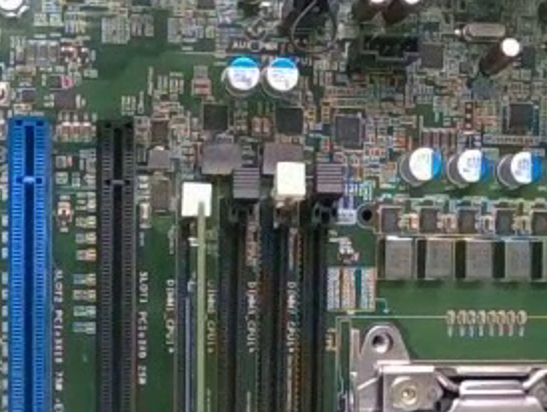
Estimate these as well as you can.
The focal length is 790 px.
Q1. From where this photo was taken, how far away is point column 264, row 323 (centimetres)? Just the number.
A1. 19.6

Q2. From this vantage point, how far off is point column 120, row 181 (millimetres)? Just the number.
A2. 186

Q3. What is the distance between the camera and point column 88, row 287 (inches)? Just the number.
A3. 7.5

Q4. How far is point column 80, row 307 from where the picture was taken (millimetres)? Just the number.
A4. 191

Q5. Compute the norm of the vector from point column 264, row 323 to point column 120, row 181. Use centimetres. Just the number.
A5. 5.0

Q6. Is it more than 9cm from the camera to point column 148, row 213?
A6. yes

